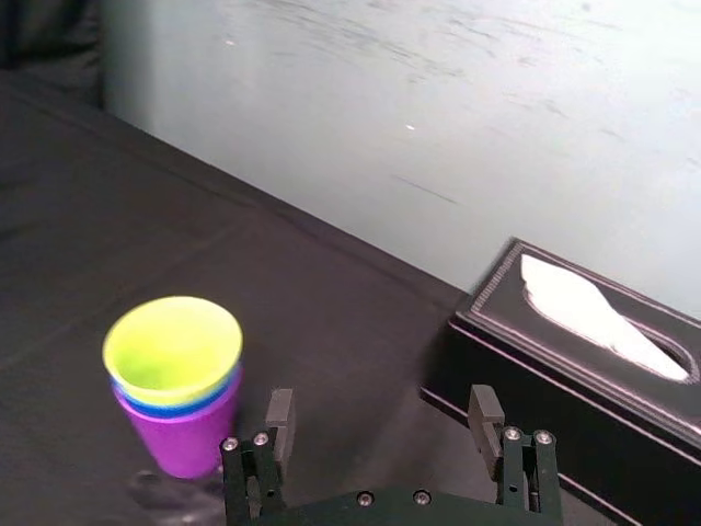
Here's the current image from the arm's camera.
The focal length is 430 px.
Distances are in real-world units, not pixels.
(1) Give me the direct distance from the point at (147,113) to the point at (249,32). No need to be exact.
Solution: The distance is about 0.43 meters.
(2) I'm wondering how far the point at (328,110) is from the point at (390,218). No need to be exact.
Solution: Roughly 0.22 meters.
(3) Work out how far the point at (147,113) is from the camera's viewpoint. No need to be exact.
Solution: Estimated at 1.05 meters.
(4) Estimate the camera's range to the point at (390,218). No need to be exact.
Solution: Maybe 0.78 meters.
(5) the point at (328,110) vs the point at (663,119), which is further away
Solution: The point at (328,110) lies farther out.
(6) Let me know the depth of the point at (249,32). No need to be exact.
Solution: Somewhere near 0.77 meters.
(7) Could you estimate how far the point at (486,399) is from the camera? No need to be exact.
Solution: 0.17 meters.
